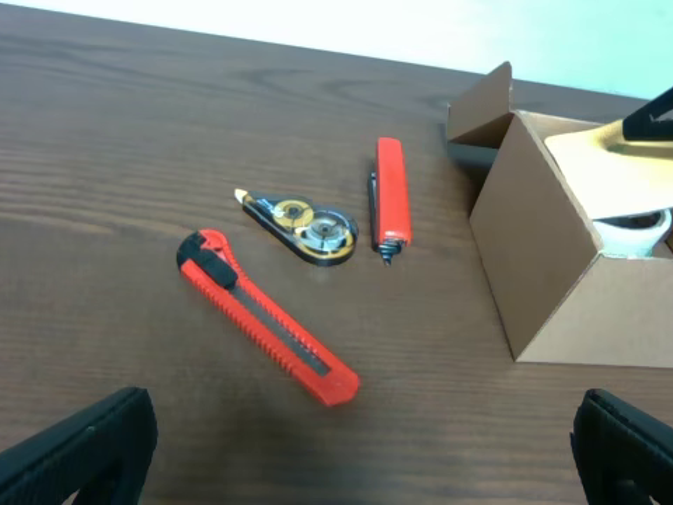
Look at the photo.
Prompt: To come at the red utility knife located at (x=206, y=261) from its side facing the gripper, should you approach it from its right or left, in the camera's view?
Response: right

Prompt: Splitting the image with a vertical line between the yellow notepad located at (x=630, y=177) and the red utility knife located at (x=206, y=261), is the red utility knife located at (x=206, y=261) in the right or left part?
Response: left

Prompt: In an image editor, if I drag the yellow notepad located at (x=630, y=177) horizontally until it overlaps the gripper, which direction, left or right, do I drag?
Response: left

